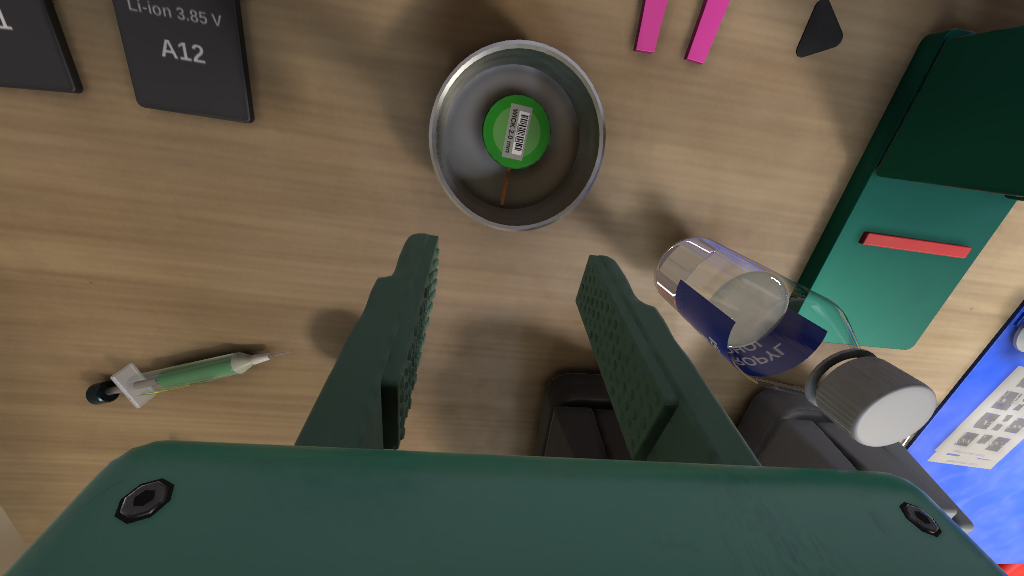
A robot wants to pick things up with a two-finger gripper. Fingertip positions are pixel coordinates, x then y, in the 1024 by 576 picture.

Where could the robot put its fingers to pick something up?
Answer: [[419, 152], [564, 44]]

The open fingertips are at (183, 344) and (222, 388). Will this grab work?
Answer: Yes

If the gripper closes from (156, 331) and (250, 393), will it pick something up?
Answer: Yes

